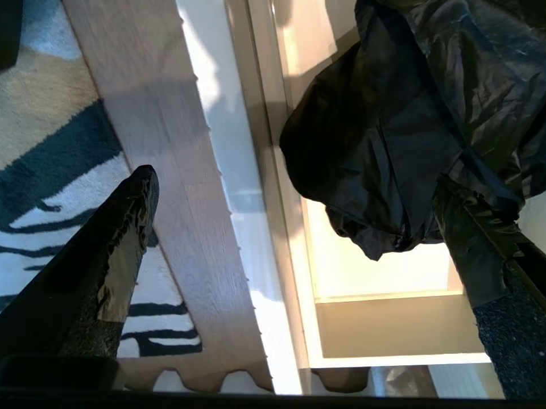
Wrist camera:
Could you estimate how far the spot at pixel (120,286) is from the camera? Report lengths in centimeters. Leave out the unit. 9.4
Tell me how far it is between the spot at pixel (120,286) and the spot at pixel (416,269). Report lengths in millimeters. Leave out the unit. 305
